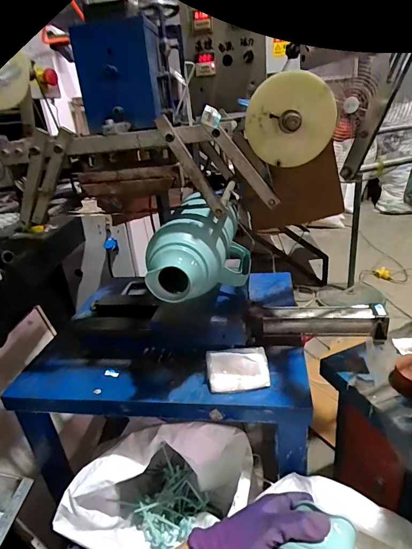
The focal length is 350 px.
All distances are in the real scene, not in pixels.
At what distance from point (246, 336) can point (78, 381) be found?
1.243ft

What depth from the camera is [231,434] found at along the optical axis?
32.01 inches

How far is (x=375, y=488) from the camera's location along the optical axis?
829mm

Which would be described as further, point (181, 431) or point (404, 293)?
point (404, 293)

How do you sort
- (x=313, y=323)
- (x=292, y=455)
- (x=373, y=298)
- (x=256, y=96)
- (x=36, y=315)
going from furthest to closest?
1. (x=373, y=298)
2. (x=36, y=315)
3. (x=313, y=323)
4. (x=292, y=455)
5. (x=256, y=96)

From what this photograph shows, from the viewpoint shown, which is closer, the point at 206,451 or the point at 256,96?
the point at 256,96

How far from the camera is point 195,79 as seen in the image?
2.740ft

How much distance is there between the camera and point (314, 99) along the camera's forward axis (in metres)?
0.529

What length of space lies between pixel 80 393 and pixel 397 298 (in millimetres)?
2102

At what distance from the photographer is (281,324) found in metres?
0.789

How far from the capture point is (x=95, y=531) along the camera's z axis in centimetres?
77.9

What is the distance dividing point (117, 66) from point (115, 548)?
0.955 m

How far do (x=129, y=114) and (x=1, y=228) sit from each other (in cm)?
85.4

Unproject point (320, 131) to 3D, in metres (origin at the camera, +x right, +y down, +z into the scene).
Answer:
(0.178, -0.222, 0.547)

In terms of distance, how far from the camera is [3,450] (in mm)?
975

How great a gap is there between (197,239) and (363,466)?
28.11 inches

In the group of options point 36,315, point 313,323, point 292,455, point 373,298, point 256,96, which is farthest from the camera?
point 373,298

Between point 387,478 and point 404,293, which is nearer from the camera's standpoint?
point 387,478

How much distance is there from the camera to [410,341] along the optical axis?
2.854ft

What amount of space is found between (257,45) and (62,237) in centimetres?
87.5

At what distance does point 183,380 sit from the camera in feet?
2.417

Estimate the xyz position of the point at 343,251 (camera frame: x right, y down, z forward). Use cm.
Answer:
(101.4, -16.8, 259.2)

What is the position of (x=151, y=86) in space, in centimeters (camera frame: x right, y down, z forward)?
(-8.8, -30.3, 56.7)
